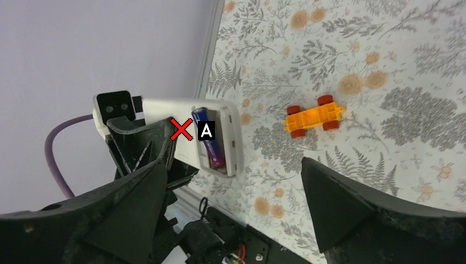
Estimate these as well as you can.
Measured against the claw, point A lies left.
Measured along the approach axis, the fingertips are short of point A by 1.7 inches.
